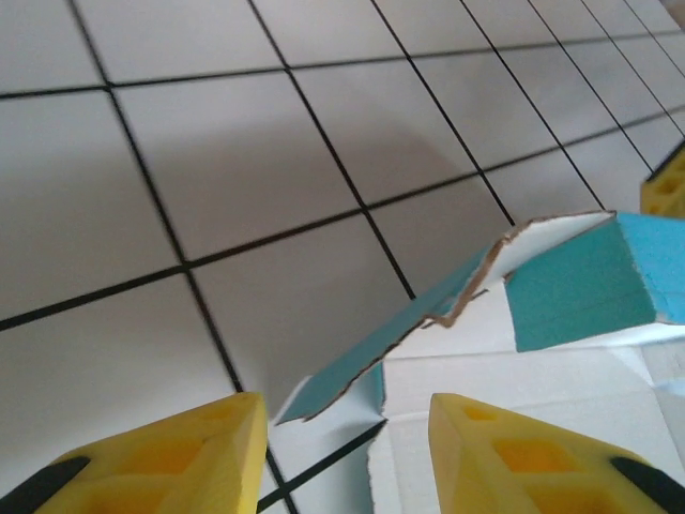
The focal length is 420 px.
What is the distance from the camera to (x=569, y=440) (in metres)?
0.068

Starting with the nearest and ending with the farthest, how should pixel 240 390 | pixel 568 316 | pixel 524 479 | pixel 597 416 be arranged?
1. pixel 524 479
2. pixel 568 316
3. pixel 240 390
4. pixel 597 416

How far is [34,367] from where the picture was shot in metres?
0.150

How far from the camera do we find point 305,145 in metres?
0.236

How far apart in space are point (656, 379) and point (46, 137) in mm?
367

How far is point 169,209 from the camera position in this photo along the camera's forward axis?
0.629 ft

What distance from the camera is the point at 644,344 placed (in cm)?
27.7

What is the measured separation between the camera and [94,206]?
0.589 feet

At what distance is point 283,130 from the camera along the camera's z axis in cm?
23.4

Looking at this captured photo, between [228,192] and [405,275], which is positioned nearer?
[228,192]

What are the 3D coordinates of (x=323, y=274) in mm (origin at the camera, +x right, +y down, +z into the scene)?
(-8, 7, 208)

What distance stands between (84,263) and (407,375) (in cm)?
15.0

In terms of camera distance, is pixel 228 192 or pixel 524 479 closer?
pixel 524 479

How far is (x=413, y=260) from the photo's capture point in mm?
233

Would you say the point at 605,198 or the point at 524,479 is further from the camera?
the point at 605,198

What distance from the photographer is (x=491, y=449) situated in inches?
2.62

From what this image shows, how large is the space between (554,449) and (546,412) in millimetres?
183

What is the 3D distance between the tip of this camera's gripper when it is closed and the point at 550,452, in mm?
41

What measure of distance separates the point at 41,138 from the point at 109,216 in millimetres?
46

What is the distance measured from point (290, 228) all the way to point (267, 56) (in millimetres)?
115

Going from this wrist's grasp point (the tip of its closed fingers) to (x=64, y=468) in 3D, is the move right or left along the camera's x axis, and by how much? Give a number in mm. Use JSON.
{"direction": "left", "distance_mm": 42}

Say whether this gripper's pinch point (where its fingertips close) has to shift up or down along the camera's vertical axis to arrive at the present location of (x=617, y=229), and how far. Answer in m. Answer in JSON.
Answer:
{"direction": "up", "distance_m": 0.041}

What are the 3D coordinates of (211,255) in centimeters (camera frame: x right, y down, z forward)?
(-5.8, -0.2, 19.1)

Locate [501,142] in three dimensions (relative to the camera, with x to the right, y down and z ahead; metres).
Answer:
(0.117, -0.084, 0.306)

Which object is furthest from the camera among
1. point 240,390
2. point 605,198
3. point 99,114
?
point 605,198

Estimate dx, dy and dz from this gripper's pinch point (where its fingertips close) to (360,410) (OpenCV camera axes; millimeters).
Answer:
(7, 33, 95)

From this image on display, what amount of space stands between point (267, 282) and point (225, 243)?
2.6 centimetres
